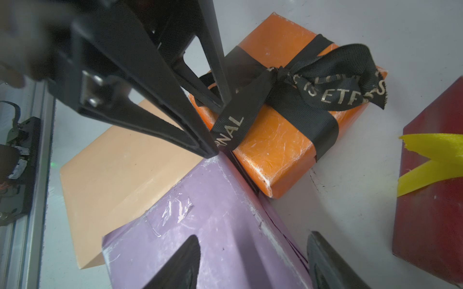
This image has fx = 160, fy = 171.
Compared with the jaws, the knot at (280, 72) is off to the right.
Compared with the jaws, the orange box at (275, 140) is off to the right.
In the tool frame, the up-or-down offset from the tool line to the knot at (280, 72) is 8 cm up.
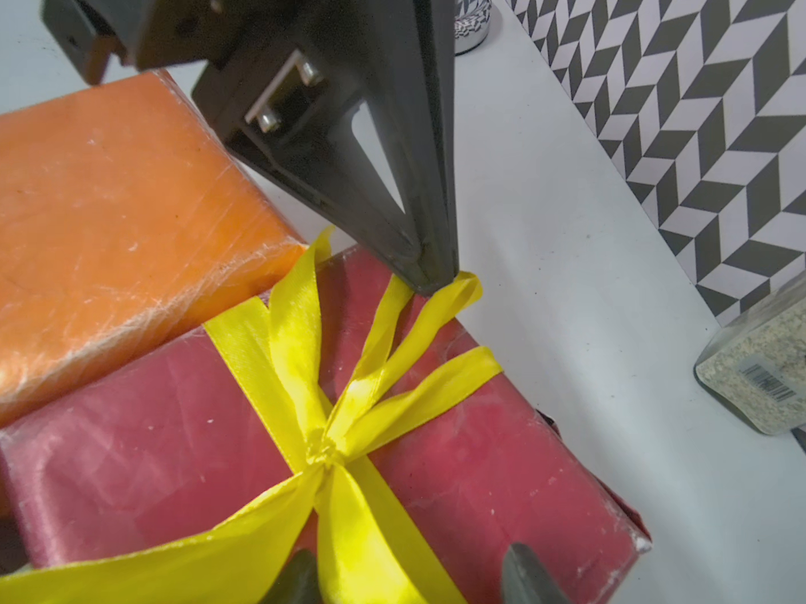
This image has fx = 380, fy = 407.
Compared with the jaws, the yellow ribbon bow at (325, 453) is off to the left.
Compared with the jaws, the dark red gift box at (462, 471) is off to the right.
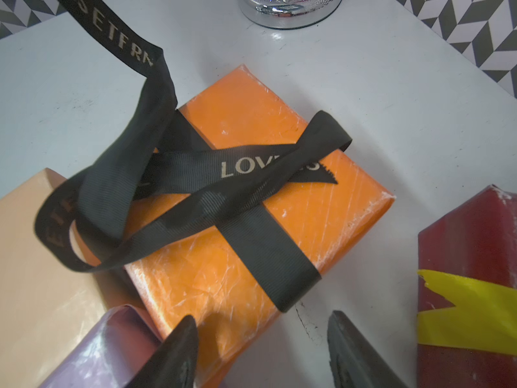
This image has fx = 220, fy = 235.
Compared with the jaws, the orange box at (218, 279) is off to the left.
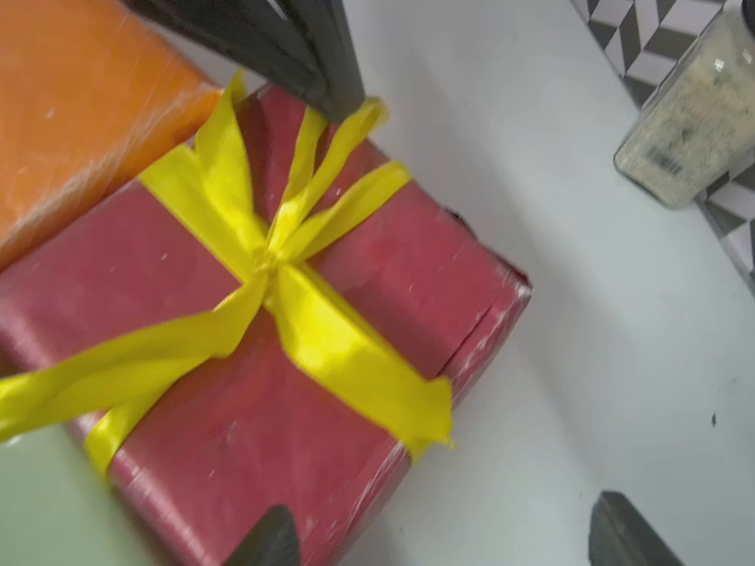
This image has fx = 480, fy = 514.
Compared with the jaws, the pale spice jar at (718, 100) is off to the right.
